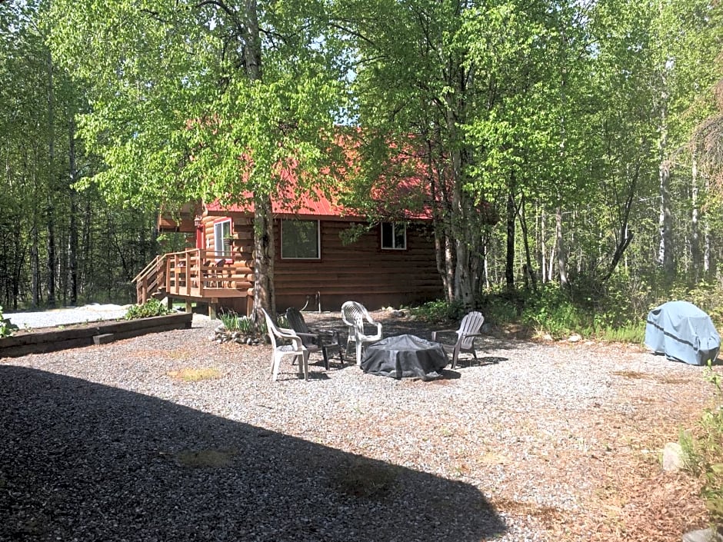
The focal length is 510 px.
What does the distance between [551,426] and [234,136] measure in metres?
5.88

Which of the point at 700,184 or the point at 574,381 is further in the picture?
the point at 700,184

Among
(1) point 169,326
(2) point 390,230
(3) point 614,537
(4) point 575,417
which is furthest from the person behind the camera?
(2) point 390,230

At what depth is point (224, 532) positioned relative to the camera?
3088mm

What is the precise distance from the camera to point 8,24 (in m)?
19.9

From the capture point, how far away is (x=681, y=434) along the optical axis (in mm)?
4008

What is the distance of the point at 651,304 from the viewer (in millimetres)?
11242

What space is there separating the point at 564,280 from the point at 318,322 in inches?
262

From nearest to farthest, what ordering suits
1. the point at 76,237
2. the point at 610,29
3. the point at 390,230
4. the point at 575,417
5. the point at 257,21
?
1. the point at 575,417
2. the point at 257,21
3. the point at 610,29
4. the point at 390,230
5. the point at 76,237

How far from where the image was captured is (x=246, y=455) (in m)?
4.38

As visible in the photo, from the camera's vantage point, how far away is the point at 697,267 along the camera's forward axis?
19328mm

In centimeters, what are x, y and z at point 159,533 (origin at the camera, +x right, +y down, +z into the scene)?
(-120, 156, 302)

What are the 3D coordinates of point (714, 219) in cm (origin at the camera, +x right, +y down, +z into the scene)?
(1513, -221, 2178)

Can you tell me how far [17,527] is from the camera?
2.94 meters

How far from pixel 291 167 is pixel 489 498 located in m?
6.43

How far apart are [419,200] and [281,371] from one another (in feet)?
23.7

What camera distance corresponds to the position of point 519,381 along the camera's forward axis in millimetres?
7078

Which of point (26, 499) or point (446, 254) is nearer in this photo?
point (26, 499)

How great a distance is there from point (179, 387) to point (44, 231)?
22849mm

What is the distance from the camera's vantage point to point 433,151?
1383 centimetres

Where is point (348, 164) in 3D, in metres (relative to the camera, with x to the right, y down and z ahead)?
(-0.31, -2.41, 11.57)

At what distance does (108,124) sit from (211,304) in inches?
232
